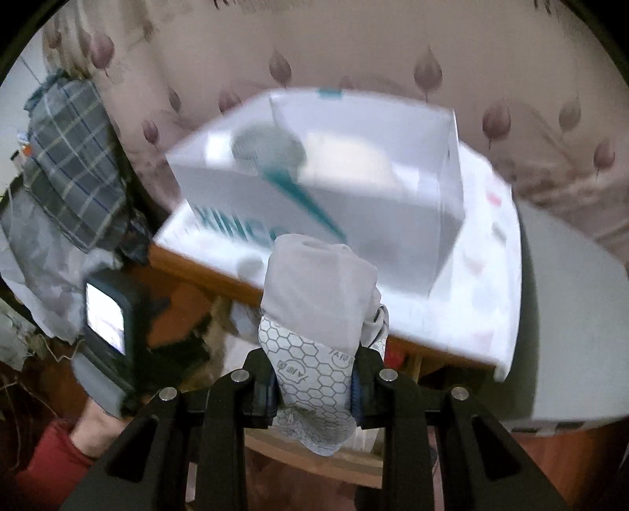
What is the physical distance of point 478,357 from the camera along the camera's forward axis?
183mm

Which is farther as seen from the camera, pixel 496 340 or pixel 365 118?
pixel 365 118

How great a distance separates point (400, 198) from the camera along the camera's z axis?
14.6cm

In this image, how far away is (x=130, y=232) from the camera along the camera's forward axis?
781 millimetres

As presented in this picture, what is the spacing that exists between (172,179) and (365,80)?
1.993 feet

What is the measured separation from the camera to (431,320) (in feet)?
0.688

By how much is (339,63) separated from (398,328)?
0.455m

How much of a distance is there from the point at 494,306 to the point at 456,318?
56 millimetres

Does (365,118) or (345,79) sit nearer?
(365,118)

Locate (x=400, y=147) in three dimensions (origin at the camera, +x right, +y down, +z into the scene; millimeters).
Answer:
(130, -180, 317)

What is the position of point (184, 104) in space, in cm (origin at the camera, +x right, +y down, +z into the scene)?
(-32.6, -40.9, 44.6)

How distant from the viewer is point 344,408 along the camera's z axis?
3.41 inches

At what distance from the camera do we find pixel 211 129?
25.8 cm

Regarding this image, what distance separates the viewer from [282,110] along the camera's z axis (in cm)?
34.3

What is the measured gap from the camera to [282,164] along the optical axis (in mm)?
233

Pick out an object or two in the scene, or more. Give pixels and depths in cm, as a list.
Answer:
- rolled white underwear [317, 311]: 8.9 cm

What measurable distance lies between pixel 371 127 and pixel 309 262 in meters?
0.312
